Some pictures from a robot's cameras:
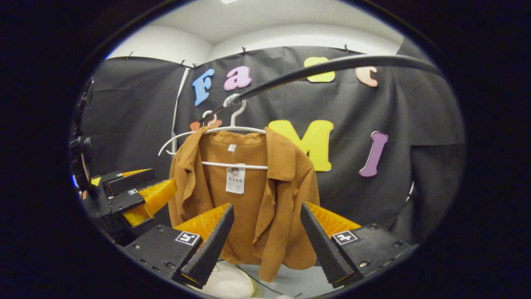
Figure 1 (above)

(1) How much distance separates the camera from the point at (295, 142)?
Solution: roughly 66.9 cm
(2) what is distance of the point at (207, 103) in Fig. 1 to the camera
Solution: roughly 84.5 cm
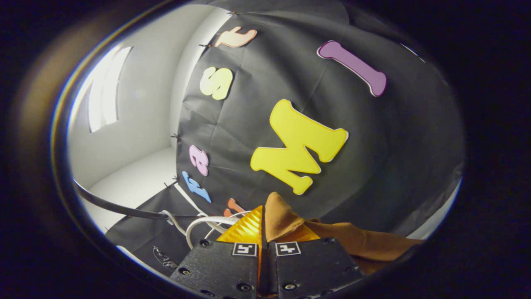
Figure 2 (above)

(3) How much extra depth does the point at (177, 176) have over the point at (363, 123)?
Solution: roughly 79.5 cm
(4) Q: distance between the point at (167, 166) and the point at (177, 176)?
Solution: roughly 92.4 cm
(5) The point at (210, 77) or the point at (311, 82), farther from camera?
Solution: the point at (210, 77)
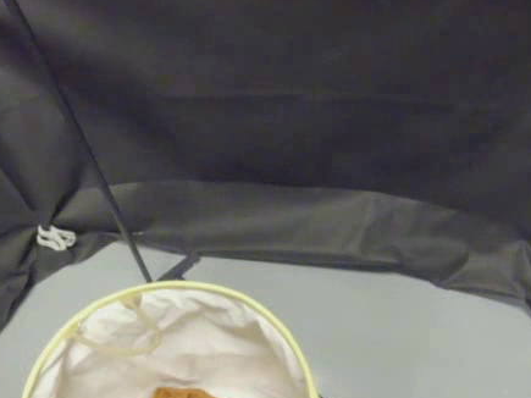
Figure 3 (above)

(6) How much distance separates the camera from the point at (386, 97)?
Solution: roughly 68.0 cm
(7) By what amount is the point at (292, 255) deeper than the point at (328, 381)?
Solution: roughly 22.4 cm
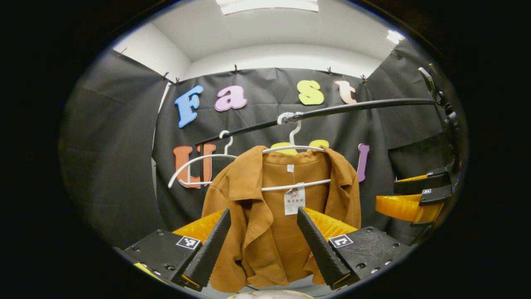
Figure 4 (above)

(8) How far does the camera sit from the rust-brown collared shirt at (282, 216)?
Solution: roughly 25.7 cm
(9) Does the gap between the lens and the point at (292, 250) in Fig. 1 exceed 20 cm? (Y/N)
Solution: Y
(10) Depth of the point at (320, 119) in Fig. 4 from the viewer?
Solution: roughly 71.6 cm
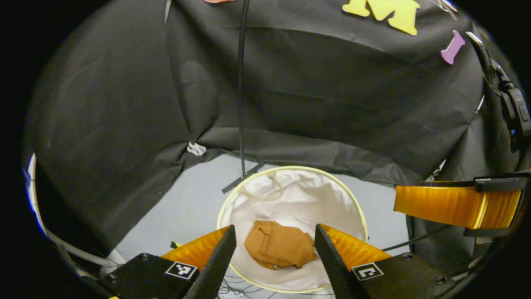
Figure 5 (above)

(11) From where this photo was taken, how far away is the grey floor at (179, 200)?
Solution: roughly 100.2 cm
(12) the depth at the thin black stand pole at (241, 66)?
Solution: roughly 55.3 cm
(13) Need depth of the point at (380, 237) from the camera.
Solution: roughly 66.2 cm
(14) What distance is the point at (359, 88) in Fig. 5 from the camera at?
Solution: roughly 59.8 cm
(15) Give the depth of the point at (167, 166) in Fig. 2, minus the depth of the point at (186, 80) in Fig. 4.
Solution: 89.9 cm
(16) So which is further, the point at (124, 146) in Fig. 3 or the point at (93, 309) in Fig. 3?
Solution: the point at (124, 146) in Fig. 3
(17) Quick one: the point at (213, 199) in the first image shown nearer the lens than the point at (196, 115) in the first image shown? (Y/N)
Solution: Y
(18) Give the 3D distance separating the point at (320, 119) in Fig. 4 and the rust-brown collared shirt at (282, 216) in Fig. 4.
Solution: roughly 66.3 cm
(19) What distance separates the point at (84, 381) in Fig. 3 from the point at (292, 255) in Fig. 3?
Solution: roughly 59.5 cm
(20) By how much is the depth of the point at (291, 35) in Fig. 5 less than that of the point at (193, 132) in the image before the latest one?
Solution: 23.9 cm
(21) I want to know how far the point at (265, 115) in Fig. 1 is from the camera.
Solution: roughly 73.2 cm
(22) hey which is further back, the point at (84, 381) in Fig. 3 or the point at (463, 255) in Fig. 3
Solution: the point at (463, 255) in Fig. 3
